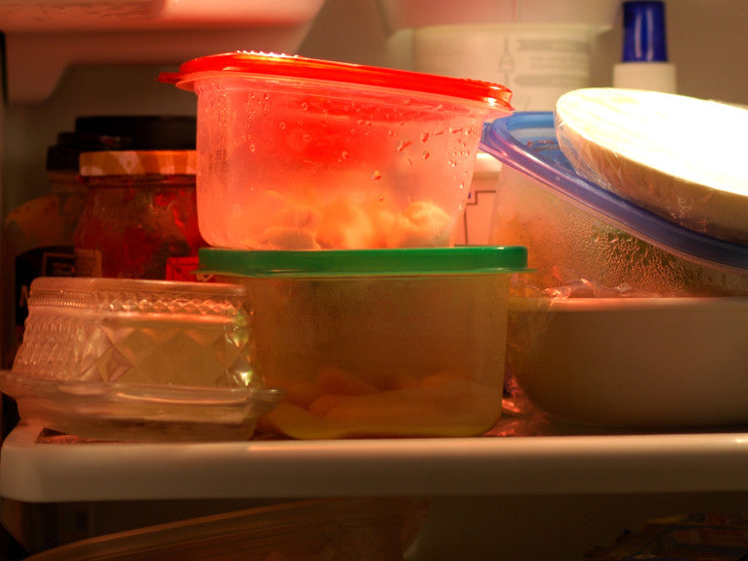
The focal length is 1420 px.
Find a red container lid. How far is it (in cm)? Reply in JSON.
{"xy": [336, 76], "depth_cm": 59.6}
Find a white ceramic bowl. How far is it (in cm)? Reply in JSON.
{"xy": [667, 359], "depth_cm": 62.0}
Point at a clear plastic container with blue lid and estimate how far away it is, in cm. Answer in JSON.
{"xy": [627, 230], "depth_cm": 61.7}
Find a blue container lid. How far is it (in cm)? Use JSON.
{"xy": [559, 177], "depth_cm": 62.8}
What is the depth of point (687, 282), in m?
0.625
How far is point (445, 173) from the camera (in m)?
0.630
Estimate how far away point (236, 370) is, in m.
0.587
